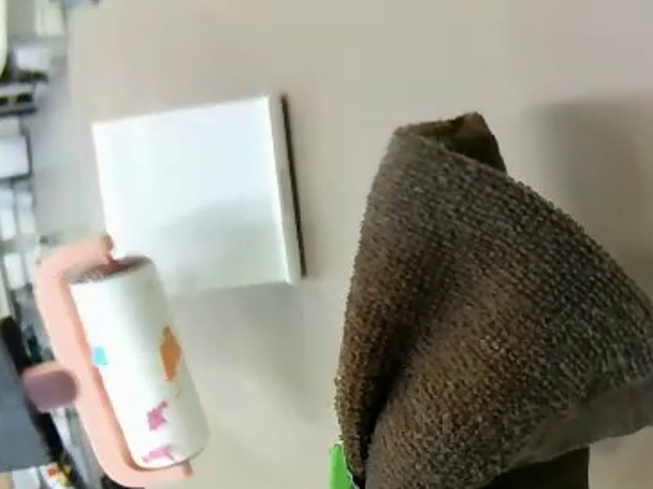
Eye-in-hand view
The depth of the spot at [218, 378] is 52 centimetres.
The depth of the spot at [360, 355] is 12 centimetres.
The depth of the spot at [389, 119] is 30 centimetres.
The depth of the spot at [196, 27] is 45 centimetres.
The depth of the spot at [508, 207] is 11 centimetres.
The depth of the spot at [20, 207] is 476 centimetres.
